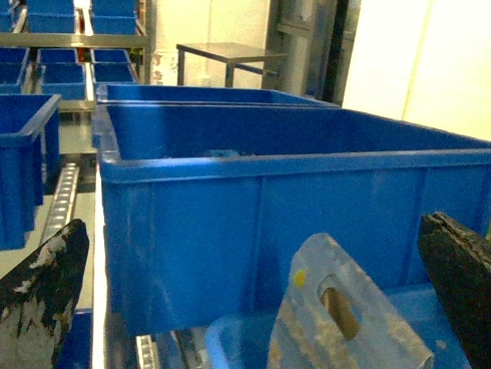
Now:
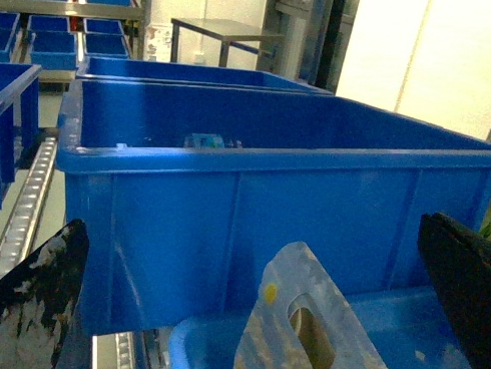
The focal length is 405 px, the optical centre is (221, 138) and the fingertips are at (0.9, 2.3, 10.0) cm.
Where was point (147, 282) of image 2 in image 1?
[182, 283]
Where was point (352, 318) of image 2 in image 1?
[374, 289]
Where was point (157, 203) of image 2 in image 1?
[191, 208]
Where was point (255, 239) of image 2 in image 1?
[278, 239]
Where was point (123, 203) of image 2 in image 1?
[160, 209]
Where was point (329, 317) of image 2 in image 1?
[353, 291]
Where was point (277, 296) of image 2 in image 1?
[305, 280]
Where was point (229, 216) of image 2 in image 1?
[255, 218]
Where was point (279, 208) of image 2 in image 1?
[299, 209]
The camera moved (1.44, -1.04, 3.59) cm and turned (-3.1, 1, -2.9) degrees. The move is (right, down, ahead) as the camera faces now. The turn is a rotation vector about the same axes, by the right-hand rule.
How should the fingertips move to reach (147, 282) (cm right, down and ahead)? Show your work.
In image 1: (182, 283)
Lens distortion: small
Without the rotation = (182, 283) rotated by (3.1, -1, 2.9) degrees = (169, 257)
Parallax in y = 257 − 282 = -25 px
Pixels from centre = 257 − 138 = 119 px
Depth = (focal length × move down − pixels from centre × move ahead) ÷ parallax = (405 × (-1.04) − 119 × 3.59) ÷ (-25) = (-421.2 − 427.21) ÷ (-25) = -848.41 ÷ (-25) = 33.9 cm
Right of the camera = (x − centre x) × depth ÷ focal length = (147 − 221) × 33.9 ÷ 405 = -6.2 cm
Down from the camera = (y − centre y) × depth ÷ focal length = (282 − 138) × 33.9 ÷ 405 = 12.1 cm
Offset = (right, down, depth) − fingertips = (-6.2, 12.1, 33.9) − (0.9, 2.3, 10.0) = (-7.1, 9.8, 23.9) cm
Between the fingers? no
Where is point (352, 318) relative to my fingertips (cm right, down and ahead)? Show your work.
In image 1: (374, 289)
Lens distortion: small
Without the rotation = (374, 289) rotated by (3.1, -1, 2.9) degrees = (356, 271)
Parallax in y = 271 − 318 = -47 px
Pixels from centre = 271 − 138 = 133 px
Depth = (focal length × move down − pixels from centre × move ahead) ÷ parallax = (405 × (-1.04) − 133 × 3.59) ÷ (-47) = (-421.2 − 477.47) ÷ (-47) = -898.67 ÷ (-47) = 19.1 cm
Right of the camera ≈ 6.3 cm
Down from the camera ≈ 8.6 cm
Offset = (right, down, depth) − fingertips = (6.3, 8.6, 19.1) − (0.9, 2.3, 10.0) = (5.4, 6.3, 9.1) cm
Between the fingers? no
